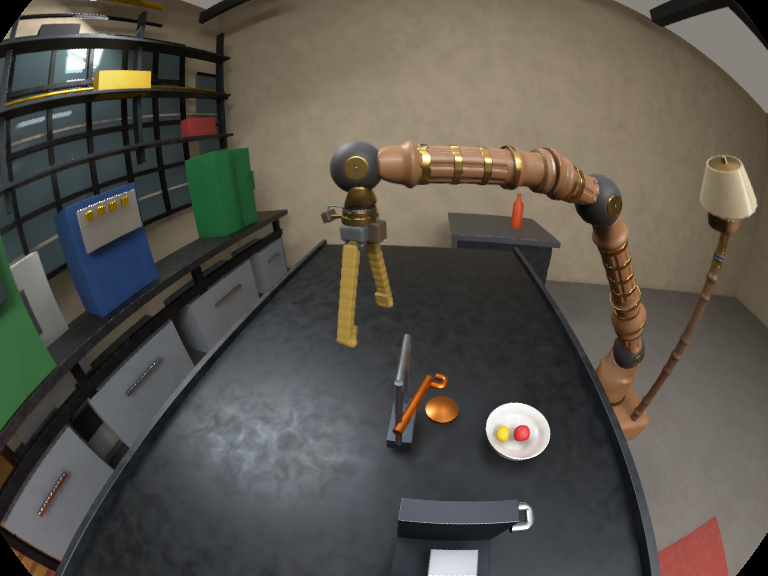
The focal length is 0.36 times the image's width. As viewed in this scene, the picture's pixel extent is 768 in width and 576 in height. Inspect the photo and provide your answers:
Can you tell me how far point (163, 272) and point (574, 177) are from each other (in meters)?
2.36

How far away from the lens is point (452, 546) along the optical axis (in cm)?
33.5

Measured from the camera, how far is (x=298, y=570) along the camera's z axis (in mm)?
310

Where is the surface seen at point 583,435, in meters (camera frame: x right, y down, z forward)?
(0.543, 0.401, 0.531)

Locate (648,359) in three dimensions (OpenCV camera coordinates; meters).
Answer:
(2.621, 0.708, 1.748)

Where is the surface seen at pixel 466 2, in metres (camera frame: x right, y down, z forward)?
(0.940, -3.253, 1.795)

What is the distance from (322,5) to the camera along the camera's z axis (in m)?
2.02

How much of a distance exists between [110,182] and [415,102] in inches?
128.50

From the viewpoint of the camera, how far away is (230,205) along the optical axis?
7.319ft

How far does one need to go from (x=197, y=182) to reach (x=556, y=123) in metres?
3.86

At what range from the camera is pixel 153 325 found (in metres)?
1.46

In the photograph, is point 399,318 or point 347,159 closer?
point 347,159

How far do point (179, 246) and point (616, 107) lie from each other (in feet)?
18.65

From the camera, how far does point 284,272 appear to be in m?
3.38

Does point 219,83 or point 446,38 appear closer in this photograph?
point 446,38

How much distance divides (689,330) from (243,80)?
464.1 cm

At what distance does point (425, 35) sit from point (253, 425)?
11.916ft

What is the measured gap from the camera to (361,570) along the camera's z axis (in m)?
0.32

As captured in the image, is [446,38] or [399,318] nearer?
[399,318]

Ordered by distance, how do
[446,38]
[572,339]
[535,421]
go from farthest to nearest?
[446,38] → [572,339] → [535,421]

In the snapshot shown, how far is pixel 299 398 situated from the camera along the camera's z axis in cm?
73.2

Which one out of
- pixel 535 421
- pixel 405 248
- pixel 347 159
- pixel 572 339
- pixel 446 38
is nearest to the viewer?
pixel 347 159

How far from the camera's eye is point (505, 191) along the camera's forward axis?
2866mm
